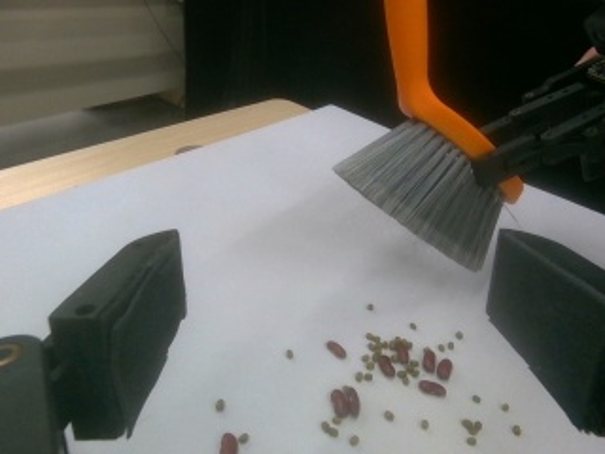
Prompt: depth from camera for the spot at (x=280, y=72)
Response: 1.39m

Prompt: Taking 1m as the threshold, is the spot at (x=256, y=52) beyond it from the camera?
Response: yes

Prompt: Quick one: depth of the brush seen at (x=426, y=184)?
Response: 0.27m

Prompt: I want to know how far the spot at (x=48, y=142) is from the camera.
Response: 1.49m

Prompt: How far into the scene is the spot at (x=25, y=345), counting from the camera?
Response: 0.06m

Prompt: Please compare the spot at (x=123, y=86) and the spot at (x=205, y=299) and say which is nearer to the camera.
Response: the spot at (x=205, y=299)

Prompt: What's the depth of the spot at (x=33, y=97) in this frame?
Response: 1.28m

